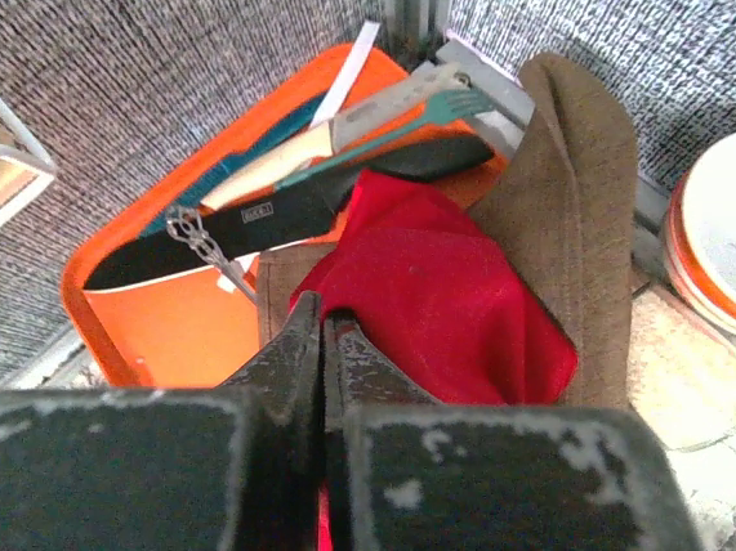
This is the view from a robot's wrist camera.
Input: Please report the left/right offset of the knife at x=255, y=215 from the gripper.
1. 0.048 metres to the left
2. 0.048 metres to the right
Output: 1.
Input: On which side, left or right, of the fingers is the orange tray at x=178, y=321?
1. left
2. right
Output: 1.
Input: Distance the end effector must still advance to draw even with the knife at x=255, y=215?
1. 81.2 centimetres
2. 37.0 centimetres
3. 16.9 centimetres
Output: 3.
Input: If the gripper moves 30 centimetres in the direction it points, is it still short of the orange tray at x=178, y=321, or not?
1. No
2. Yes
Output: 1.
